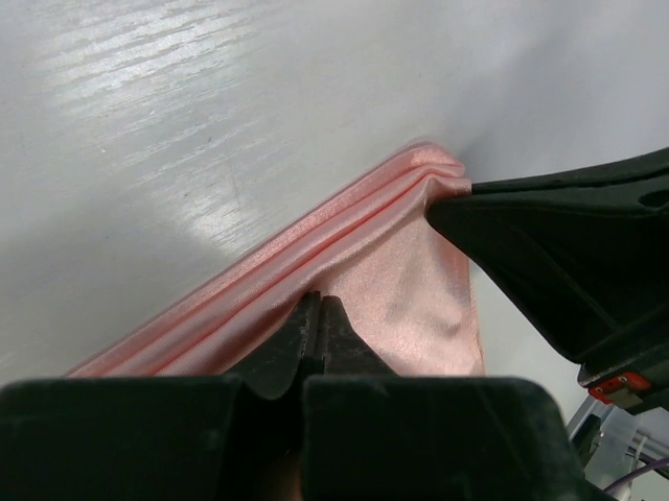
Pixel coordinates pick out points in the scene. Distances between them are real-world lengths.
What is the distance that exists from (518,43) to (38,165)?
0.192 metres

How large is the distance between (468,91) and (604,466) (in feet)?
2.221

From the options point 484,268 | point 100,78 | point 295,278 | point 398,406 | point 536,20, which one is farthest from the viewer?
point 536,20

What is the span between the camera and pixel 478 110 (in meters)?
0.180

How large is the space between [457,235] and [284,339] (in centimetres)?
9.4

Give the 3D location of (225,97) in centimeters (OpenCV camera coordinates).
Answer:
(-3.0, -4.3, 11.0)

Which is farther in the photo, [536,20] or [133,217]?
[536,20]

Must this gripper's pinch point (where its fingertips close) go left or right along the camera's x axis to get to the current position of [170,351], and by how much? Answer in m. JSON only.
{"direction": "left", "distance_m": 0.043}

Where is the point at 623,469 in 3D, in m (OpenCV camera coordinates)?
(0.487, 0.363, 0.689)

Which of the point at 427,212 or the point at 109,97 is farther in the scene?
the point at 427,212

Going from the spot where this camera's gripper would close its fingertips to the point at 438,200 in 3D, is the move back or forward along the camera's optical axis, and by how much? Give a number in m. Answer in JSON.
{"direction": "forward", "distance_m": 0.019}

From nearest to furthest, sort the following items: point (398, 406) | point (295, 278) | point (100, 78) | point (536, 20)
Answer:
point (398, 406), point (100, 78), point (295, 278), point (536, 20)

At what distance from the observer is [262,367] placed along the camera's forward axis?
0.081m

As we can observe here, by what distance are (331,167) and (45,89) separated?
8.0 centimetres

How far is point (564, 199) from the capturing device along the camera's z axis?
0.437 feet

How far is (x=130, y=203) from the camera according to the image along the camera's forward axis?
0.103m

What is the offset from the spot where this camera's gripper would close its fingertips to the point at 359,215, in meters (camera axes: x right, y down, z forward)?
(0.014, -0.031, 0.000)

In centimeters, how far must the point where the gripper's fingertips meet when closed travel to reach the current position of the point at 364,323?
3.0

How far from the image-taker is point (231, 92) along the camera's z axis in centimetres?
11.0

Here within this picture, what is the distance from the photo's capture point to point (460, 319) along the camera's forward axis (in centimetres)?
21.7

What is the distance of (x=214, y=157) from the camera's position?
0.113 metres

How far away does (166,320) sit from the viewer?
0.386ft

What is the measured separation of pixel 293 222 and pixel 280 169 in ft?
0.060

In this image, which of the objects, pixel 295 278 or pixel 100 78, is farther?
pixel 295 278

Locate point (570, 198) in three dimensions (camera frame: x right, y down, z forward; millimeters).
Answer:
(76, -19, 133)

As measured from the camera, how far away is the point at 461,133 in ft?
0.581

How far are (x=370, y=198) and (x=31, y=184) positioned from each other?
0.102m
